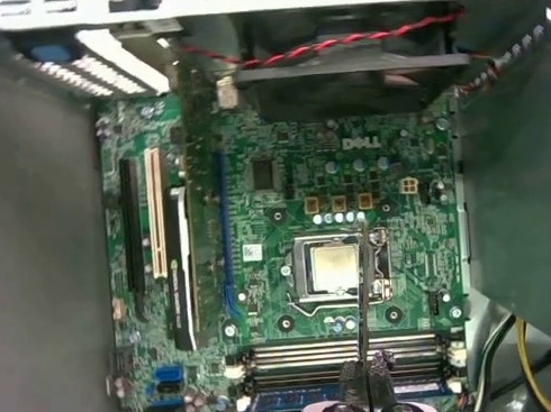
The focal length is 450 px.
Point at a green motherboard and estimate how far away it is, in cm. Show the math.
Position in the image: (246, 222)
Edges: (110, 263), (459, 243)
Size in the image = sqrt((459 - 110)^2 + (263 - 243)^2) = 350 px
Actual size: about 24.3 cm
Depth = focal length * actual size / size in the image = 450 * 24.3 / 350 = 31.2 cm
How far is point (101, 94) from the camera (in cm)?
29.4
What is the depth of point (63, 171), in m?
0.268
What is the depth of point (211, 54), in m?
0.194
